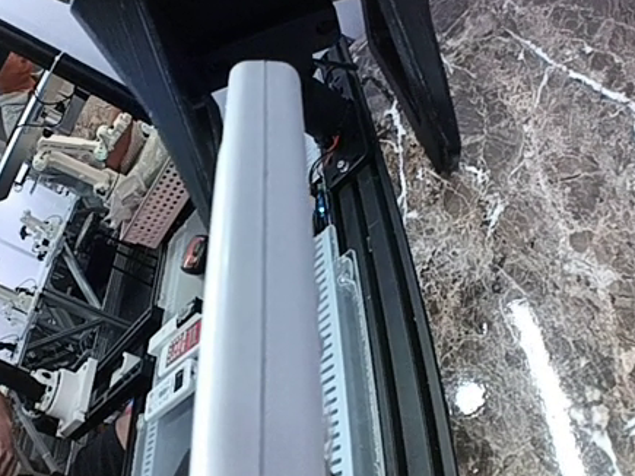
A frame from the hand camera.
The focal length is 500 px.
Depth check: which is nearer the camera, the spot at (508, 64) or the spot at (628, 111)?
The spot at (628, 111).
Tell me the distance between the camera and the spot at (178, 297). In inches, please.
31.7 inches.
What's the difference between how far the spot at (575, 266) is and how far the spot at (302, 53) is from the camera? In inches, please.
4.7 inches.
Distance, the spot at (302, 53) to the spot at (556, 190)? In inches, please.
9.1 inches.
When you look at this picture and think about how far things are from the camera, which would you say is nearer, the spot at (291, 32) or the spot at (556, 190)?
The spot at (291, 32).
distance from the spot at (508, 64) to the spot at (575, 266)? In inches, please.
8.3 inches.
